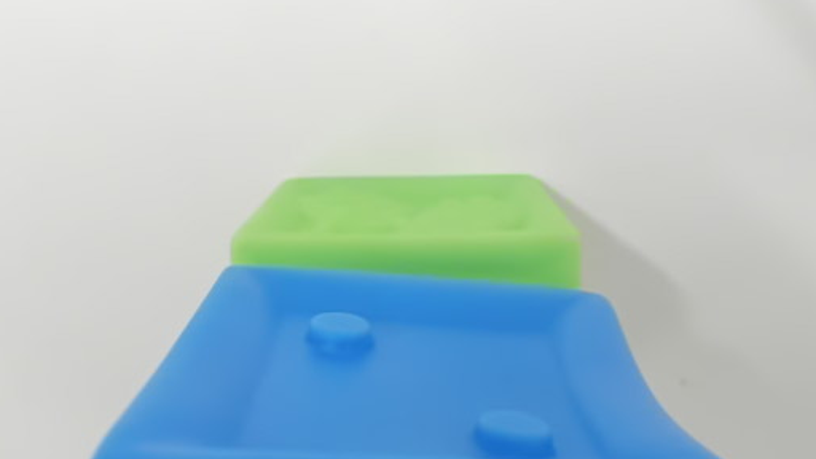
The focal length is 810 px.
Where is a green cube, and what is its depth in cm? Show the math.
Pixel: (461, 227)
Endpoints: (256, 210), (576, 233)
Apparent size = sqrt((576 - 256)**2 + (233 - 210)**2) = 321 px
Real size ~ 5.4 cm
Depth = focal length * real size / apparent size = 810 * 5.4 / 321 = 13.6 cm
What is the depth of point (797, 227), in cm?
17.0
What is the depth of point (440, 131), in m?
0.163
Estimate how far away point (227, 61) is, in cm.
15.8
